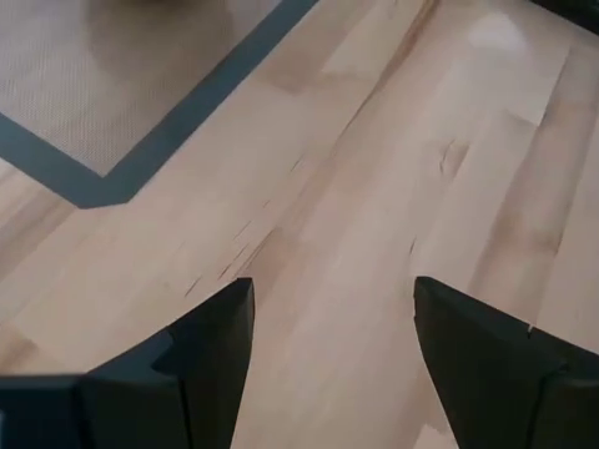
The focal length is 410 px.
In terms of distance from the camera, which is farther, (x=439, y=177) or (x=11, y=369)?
(x=439, y=177)

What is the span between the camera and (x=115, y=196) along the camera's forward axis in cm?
26.5

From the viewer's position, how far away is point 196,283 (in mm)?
248

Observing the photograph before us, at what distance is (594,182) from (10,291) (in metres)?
0.431

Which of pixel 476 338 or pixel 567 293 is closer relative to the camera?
pixel 476 338

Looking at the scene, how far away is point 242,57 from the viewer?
331mm

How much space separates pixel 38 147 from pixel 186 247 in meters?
0.124

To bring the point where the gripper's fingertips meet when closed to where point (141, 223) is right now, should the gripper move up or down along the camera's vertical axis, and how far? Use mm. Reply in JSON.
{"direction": "up", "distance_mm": 21}

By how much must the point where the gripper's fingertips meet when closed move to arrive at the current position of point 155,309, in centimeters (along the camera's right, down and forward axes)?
(-9.6, 3.0, 12.9)

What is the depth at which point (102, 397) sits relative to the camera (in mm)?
40

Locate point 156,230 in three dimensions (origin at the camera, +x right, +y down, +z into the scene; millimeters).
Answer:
(-92, 4, 259)

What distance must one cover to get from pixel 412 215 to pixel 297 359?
131 millimetres

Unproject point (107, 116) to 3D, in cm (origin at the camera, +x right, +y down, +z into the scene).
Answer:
(-13.7, -7.7, 28.8)

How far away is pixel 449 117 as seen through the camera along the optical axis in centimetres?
33.7

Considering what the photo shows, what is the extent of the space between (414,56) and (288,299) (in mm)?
251

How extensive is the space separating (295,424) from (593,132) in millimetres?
354

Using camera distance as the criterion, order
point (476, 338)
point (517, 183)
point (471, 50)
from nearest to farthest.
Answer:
point (476, 338), point (517, 183), point (471, 50)

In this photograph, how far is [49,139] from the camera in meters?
0.275

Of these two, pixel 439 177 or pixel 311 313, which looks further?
pixel 439 177

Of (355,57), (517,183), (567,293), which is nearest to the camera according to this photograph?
(567,293)

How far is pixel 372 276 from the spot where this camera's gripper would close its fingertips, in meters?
0.164

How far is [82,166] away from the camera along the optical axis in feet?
0.886

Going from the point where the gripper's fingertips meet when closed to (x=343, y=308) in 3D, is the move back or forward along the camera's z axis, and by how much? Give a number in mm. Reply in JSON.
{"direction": "forward", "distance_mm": 146}

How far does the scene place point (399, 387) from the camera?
241 mm

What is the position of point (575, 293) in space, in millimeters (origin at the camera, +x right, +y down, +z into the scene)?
(198, 50, 286)

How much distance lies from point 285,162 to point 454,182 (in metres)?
0.131

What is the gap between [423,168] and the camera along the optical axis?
31.1 cm
